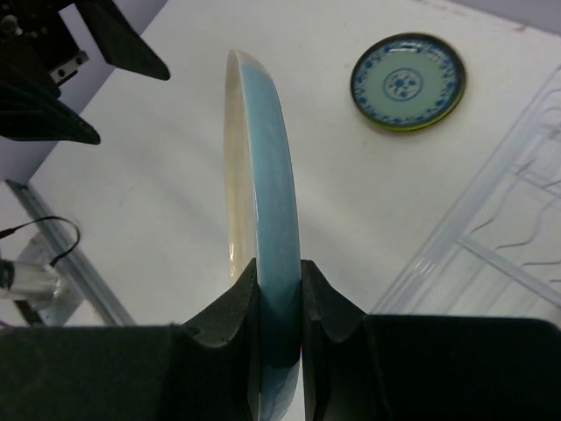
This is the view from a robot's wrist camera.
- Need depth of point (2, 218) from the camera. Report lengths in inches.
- 28.5 inches or so.
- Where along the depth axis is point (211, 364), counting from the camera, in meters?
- About 0.047 meters.
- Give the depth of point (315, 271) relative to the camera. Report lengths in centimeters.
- 12.4 centimeters.
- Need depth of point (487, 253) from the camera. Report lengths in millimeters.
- I'd estimate 408 millimeters.
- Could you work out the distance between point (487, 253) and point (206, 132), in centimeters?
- Approximately 47.0 centimeters.
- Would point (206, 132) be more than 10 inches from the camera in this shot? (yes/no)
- yes
